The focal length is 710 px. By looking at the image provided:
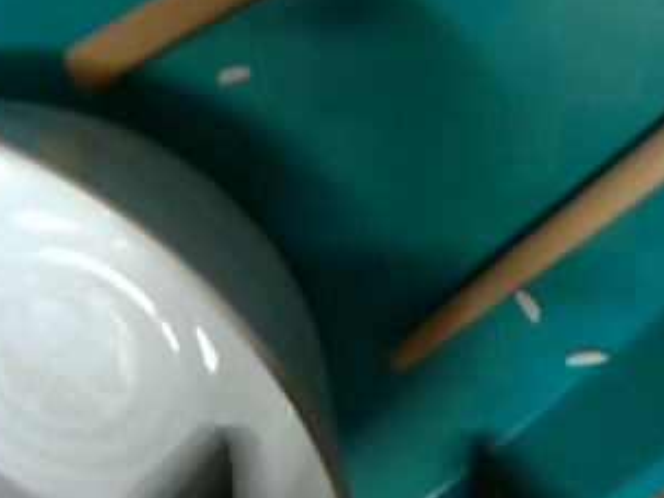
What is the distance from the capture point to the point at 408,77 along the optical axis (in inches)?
4.25

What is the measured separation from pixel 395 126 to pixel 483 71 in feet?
0.052

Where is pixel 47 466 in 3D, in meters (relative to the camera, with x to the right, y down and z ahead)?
(-0.057, 0.043, 0.146)

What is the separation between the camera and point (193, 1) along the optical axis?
10.6 centimetres

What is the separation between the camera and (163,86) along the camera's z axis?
11.4 centimetres

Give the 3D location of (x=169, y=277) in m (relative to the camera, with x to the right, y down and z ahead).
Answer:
(-0.028, 0.005, 0.124)

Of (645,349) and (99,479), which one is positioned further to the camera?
(99,479)

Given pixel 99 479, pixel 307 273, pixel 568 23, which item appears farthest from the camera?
pixel 99 479

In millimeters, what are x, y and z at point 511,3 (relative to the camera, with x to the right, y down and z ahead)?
(26, -36, 102)

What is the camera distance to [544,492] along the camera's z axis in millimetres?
126

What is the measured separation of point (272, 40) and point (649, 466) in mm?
91

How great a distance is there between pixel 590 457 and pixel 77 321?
0.306 ft

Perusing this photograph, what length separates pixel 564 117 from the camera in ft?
0.351

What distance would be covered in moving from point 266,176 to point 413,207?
0.081 feet

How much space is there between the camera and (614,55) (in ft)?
0.337

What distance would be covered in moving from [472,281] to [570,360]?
2.3 centimetres

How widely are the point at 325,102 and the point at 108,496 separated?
0.093m

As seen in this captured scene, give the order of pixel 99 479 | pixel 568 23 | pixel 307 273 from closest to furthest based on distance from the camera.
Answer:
pixel 568 23
pixel 307 273
pixel 99 479

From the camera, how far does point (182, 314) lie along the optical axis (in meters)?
0.126

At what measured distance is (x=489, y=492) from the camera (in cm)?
7.5

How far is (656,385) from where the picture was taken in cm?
11.8

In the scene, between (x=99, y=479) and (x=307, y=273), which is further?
(x=99, y=479)

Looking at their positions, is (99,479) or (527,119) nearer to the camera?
(527,119)
